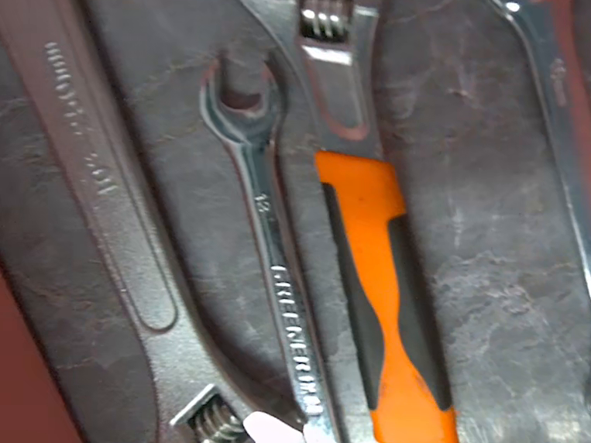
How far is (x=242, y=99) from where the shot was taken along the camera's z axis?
0.582 ft

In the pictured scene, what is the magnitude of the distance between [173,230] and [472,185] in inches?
4.01

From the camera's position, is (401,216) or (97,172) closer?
(401,216)

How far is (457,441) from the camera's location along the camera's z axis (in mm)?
167

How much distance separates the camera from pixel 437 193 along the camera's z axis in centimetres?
16.8

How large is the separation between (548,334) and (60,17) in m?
0.18

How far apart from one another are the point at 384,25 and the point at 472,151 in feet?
0.15

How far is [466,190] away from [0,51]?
15.6cm

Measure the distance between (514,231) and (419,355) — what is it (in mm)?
50

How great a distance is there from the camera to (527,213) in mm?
162

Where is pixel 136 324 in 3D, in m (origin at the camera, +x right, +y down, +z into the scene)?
(-0.051, 0.033, 0.183)

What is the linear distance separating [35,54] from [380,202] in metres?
0.12

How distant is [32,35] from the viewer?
18.6cm

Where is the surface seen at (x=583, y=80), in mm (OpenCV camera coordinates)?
(91, -41, 154)

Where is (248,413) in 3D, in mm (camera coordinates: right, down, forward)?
(-15, 61, 178)

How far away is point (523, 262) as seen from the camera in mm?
164

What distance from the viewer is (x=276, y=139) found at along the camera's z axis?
17.7 centimetres

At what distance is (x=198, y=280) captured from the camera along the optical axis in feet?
0.62

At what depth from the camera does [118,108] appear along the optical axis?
0.19 metres

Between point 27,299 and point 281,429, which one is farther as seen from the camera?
point 27,299

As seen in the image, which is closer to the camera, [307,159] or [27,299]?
[307,159]
